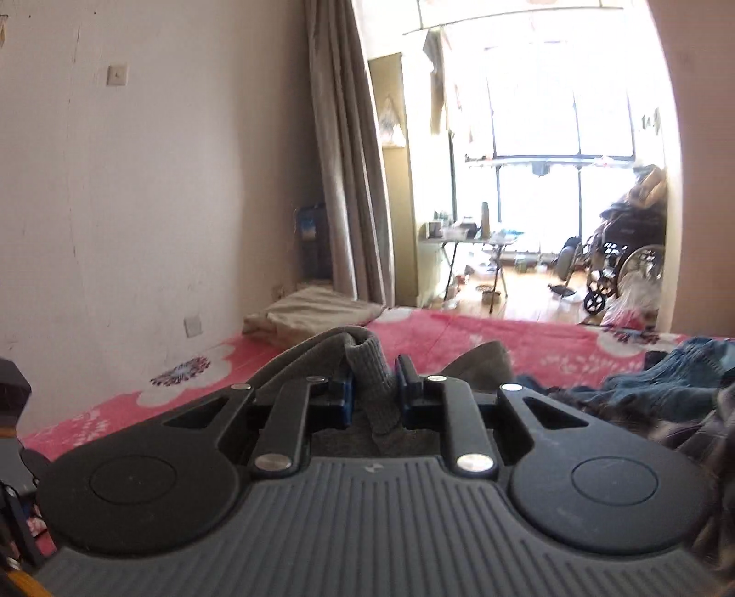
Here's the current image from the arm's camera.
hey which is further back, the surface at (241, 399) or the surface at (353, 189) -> surface at (353, 189)
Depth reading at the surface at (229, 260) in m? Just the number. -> 1.33
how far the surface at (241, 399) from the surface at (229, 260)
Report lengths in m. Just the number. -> 1.39
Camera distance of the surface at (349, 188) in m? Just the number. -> 1.57
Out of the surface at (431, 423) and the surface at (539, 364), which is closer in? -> surface at (431, 423)
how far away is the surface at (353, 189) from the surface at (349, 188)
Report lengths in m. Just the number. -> 0.02
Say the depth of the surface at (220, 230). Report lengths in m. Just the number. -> 1.27
